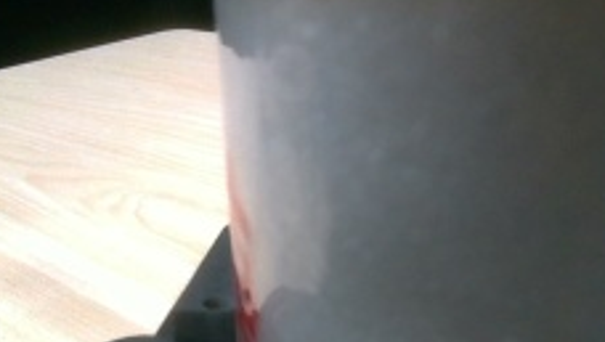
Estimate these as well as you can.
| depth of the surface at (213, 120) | 41.7 cm |
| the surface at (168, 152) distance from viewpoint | 37.1 cm |
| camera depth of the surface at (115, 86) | 50.7 cm |
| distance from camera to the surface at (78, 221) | 29.9 cm |
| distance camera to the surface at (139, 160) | 36.6 cm |
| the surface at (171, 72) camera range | 53.5 cm |
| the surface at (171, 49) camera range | 61.6 cm |
